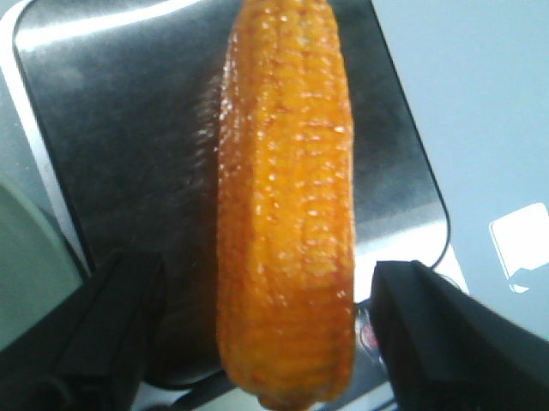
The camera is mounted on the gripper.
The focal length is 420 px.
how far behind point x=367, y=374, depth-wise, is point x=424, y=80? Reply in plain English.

0.062 metres behind.

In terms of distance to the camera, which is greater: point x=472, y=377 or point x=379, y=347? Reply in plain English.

Probably point x=379, y=347.

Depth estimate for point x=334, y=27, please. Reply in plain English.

0.127 metres, roughly.

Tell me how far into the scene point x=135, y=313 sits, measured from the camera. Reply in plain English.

About 0.085 metres.

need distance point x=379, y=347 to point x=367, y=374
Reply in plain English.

Best guess: 0.073 metres.

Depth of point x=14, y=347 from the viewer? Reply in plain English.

Depth: 0.073 metres.

